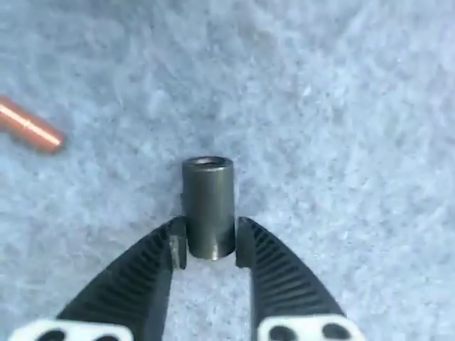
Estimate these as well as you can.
is the black sleeve at (207, 206) thinner than 3.4 cm across
Answer:
Yes
The black sleeve at (207, 206) — real length (cm)?
Answer:
3.7
